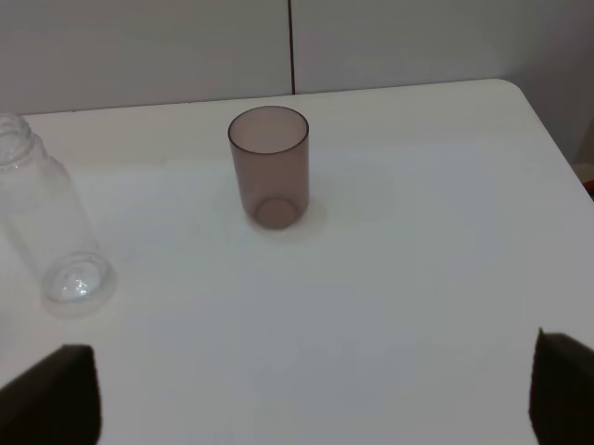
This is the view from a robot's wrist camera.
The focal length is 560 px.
mauve-pink cup in frame ... yes
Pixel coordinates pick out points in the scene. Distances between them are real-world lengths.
dist the spot at pixel (557, 52) to the spot at pixel (90, 306) ... 594 millimetres
measured depth of the spot at pixel (486, 402) ... 388 millimetres
